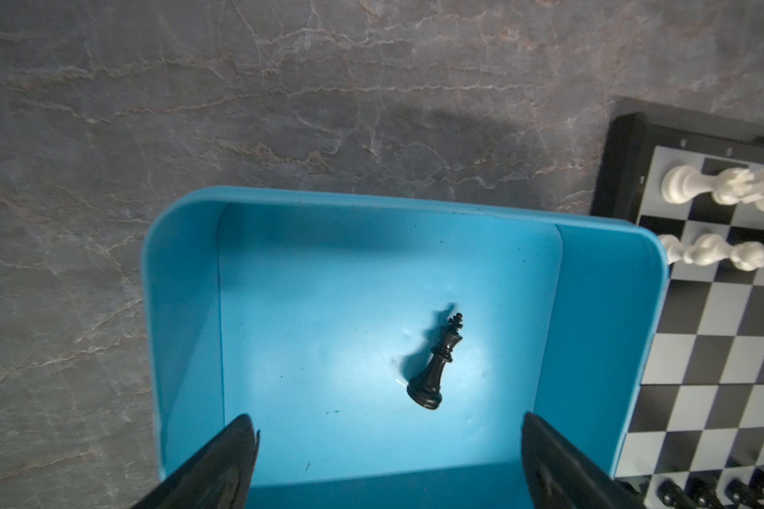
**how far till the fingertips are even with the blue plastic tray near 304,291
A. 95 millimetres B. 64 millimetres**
B

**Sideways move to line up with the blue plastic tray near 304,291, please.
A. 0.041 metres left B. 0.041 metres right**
A

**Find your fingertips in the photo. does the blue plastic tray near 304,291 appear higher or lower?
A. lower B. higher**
B

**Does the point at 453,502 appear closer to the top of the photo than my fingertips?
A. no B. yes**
A

